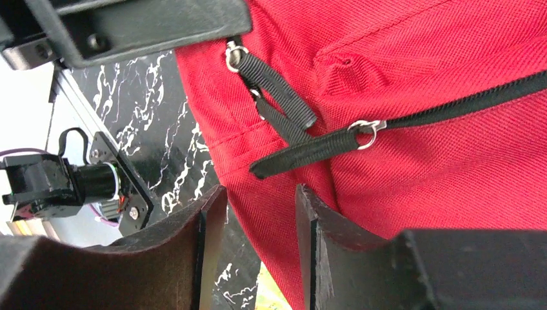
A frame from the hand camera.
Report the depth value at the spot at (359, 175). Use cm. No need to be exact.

about 15 cm

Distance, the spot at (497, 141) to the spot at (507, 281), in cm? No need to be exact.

about 12 cm

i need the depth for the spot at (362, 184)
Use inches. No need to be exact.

about 6 in

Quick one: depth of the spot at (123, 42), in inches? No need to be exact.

about 5 in

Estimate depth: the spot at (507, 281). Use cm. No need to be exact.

about 3 cm

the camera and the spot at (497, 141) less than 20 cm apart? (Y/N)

Y

